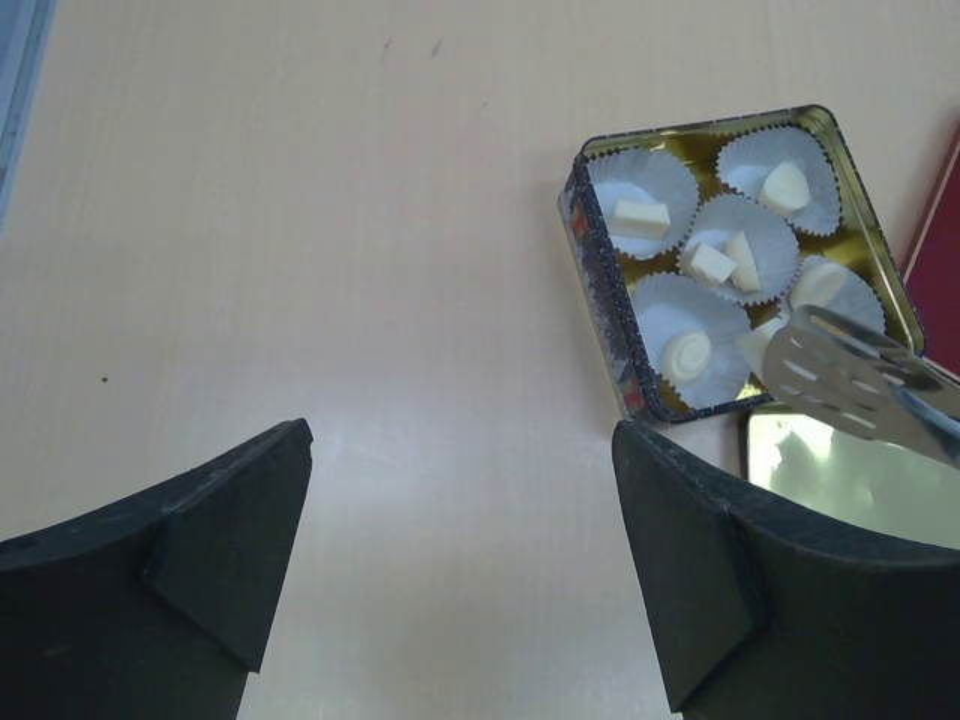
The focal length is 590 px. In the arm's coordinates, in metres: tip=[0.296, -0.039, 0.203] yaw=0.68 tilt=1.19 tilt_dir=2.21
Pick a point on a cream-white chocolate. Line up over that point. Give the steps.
Cream-white chocolate: at (684, 359)
Going straight down, the gripper lands at: (442, 497)
Error right in the picture ≈ 0.142 m
Error up in the picture ≈ 0.078 m
Picture right, in the arm's axes = (cos(yaw), sin(yaw)) = (cos(0.68), sin(0.68)) = (0.778, 0.629)
Picture up, in the arm's axes = (-sin(yaw), cos(yaw)) = (-0.629, 0.778)
Move = error right × picture right + error up × picture up = 0.142 × (0.778, 0.629) + 0.078 × (-0.629, 0.778) = (0.061, 0.150) m
New position = tip + move = (0.296, -0.039) + (0.061, 0.150) = (0.357, 0.111) m
Length of the move = √(0.061² + 0.150²) = 0.162 m
Lined up to begin with (within 0.02 m)? 0.162 ≥ 0.02, so no
